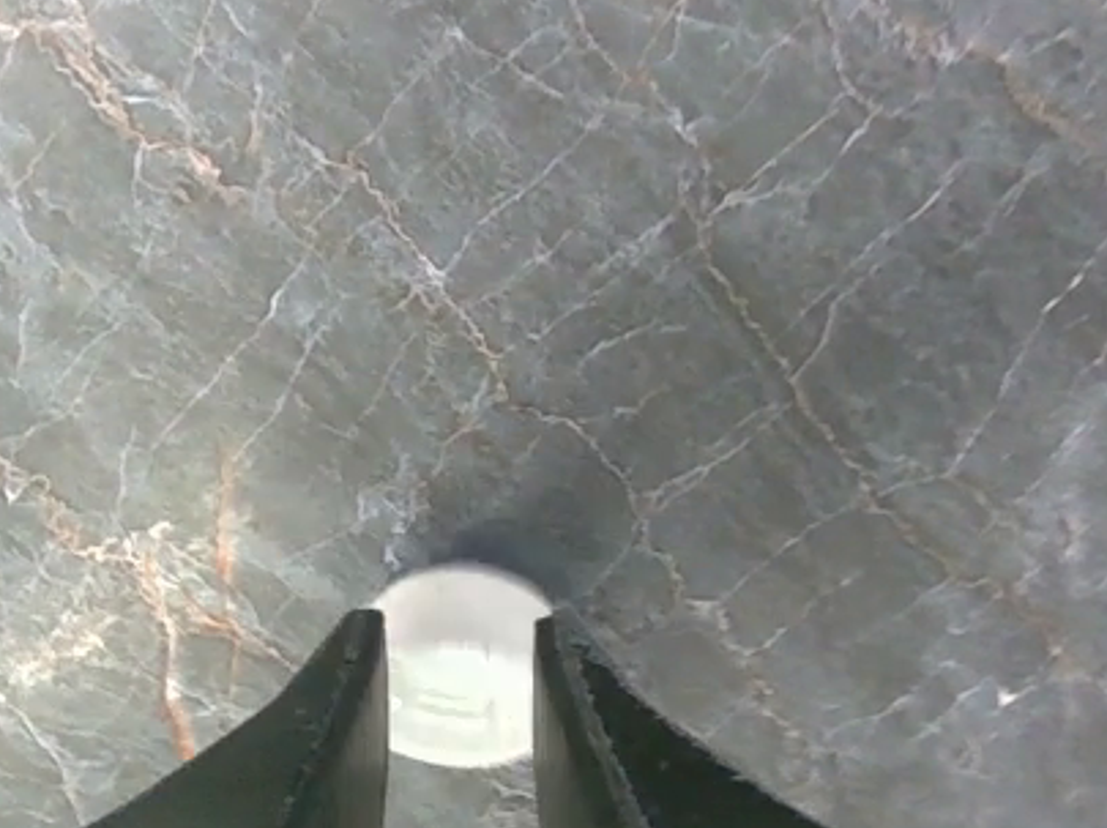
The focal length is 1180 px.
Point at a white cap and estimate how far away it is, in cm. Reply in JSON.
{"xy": [457, 608], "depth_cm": 18.1}
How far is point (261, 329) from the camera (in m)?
0.168
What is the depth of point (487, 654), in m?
0.182
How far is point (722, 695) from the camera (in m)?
0.193
